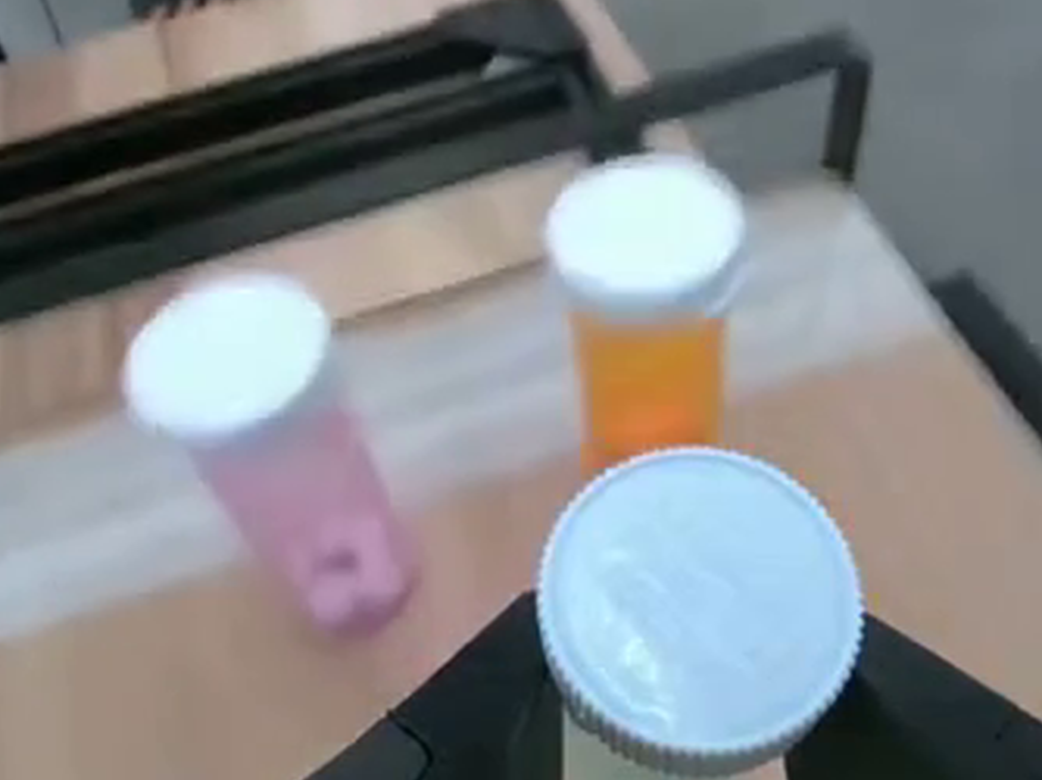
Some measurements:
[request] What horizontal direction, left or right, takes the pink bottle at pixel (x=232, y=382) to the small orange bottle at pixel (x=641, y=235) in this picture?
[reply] Right
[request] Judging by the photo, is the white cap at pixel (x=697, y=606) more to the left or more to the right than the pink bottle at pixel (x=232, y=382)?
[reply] Right
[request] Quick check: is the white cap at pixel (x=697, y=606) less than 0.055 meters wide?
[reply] Yes
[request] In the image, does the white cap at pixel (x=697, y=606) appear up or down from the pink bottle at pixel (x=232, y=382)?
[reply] Down
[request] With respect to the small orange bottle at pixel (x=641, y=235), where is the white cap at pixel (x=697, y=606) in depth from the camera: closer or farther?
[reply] Closer
